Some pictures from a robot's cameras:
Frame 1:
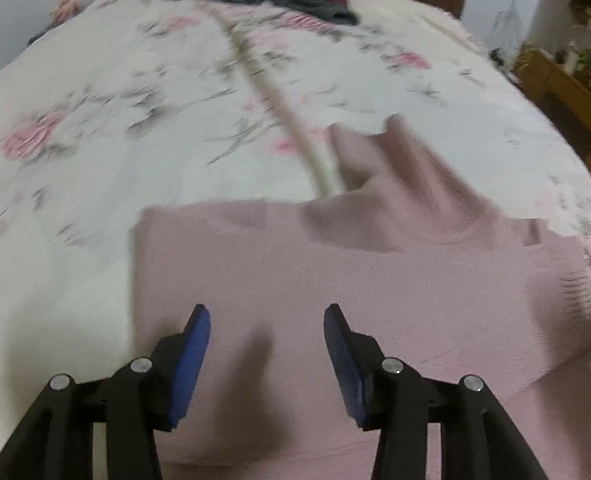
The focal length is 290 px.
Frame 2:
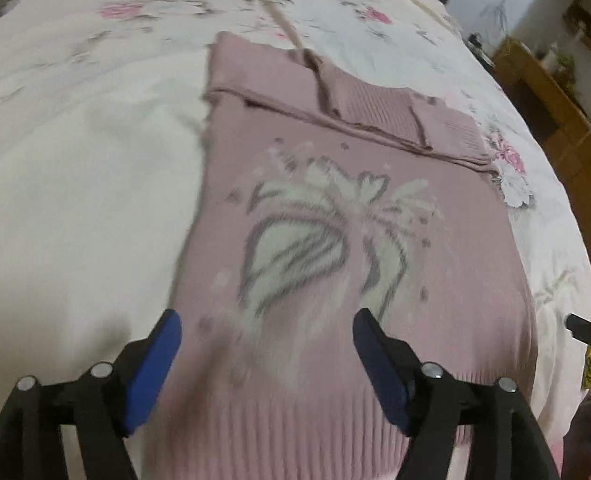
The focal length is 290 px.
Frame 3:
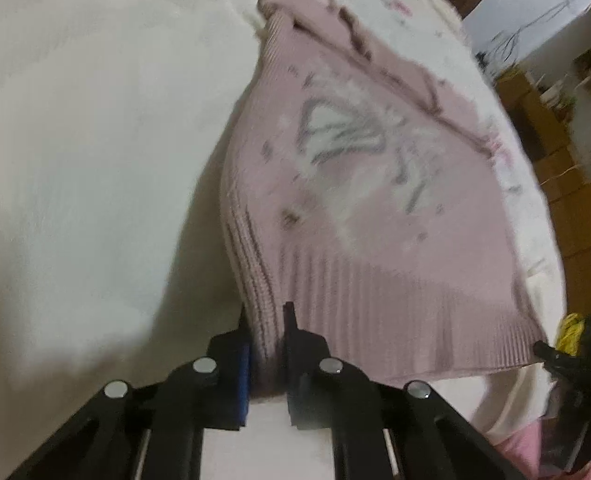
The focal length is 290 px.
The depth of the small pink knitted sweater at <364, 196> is 20 centimetres.
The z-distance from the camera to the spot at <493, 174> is 42 centimetres.
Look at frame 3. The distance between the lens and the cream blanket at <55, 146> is 10 centimetres.
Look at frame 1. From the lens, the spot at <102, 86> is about 30 centimetres away.
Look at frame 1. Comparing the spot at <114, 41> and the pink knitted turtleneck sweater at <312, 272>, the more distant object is the spot at <114, 41>.
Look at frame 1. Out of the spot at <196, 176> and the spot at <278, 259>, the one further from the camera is the spot at <196, 176>.
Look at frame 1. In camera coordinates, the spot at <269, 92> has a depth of 33 centimetres.
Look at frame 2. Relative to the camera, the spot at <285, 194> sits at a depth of 25 centimetres.
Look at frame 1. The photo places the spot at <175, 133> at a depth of 26 centimetres.
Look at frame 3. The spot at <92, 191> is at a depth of 11 centimetres.
